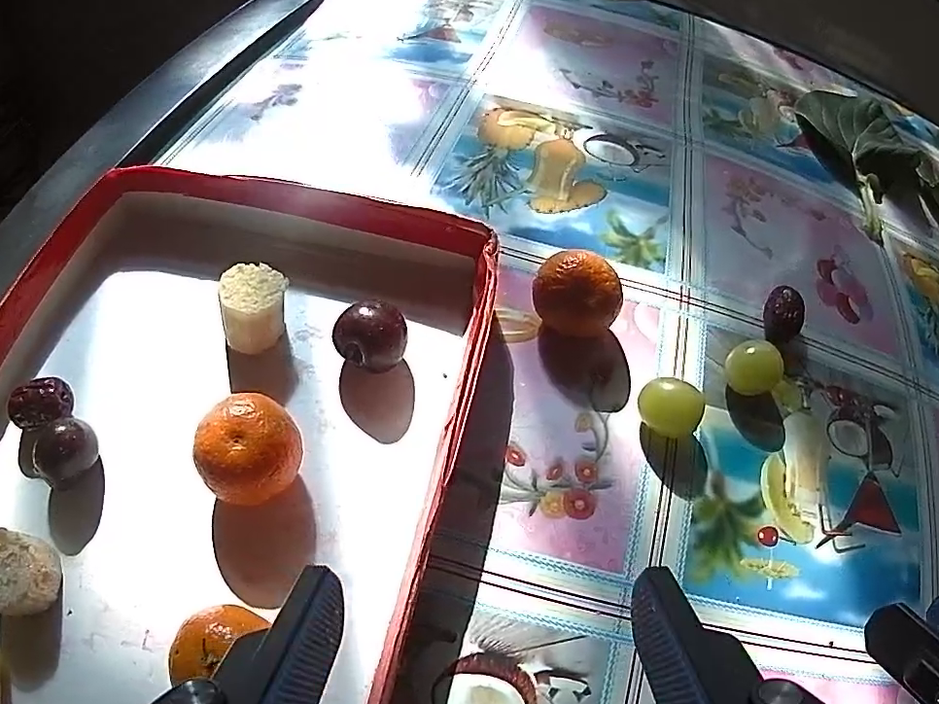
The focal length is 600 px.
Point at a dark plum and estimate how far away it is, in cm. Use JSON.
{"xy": [372, 328], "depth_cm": 21.3}
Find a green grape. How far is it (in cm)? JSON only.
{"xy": [669, 402], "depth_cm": 22.0}
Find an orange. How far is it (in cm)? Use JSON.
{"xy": [248, 445], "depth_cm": 17.5}
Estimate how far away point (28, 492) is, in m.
0.185
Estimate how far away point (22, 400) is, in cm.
18.4
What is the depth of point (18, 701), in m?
0.146
